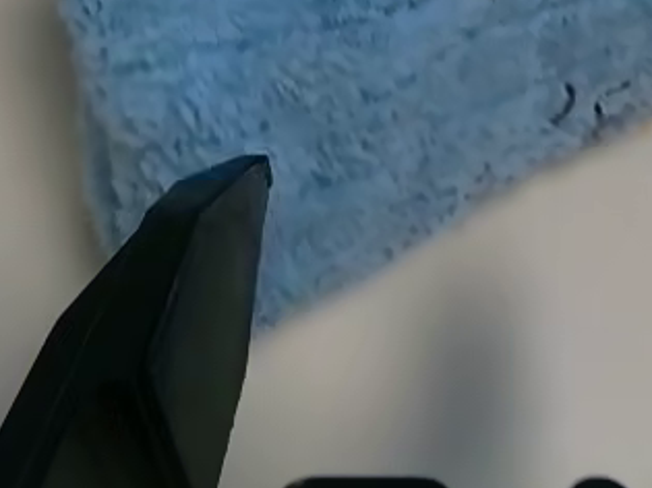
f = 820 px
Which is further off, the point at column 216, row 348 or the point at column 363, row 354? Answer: the point at column 363, row 354
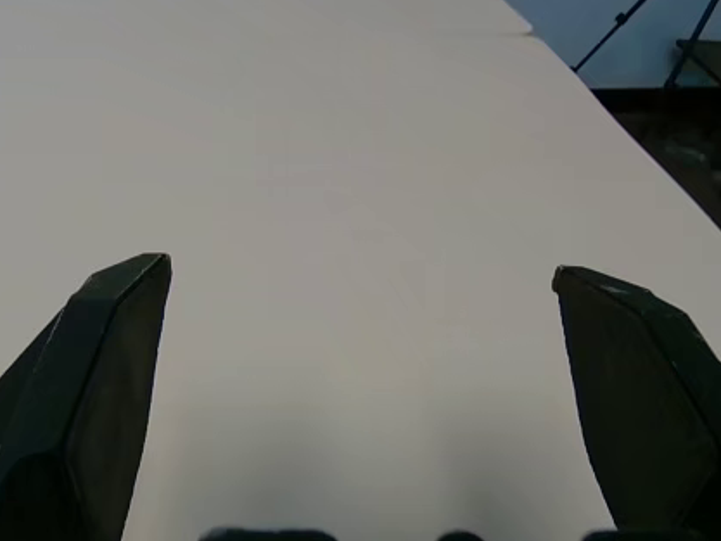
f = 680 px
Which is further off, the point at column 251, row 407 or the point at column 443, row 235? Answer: the point at column 443, row 235
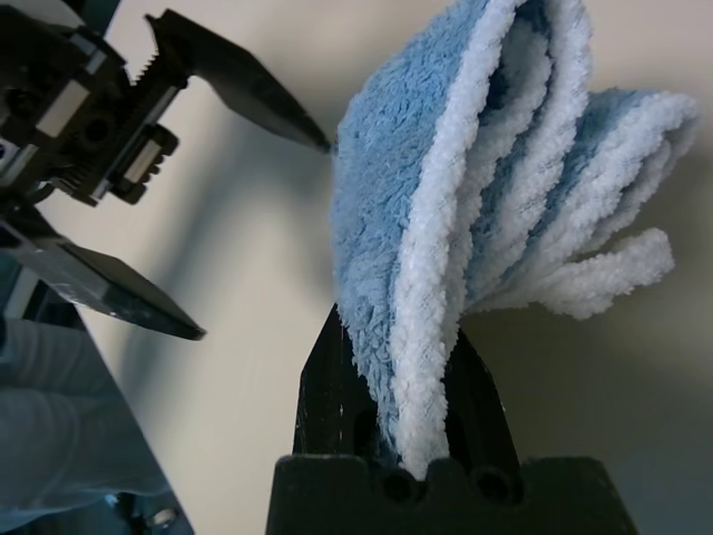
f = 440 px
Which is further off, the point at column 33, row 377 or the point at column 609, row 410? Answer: the point at column 33, row 377
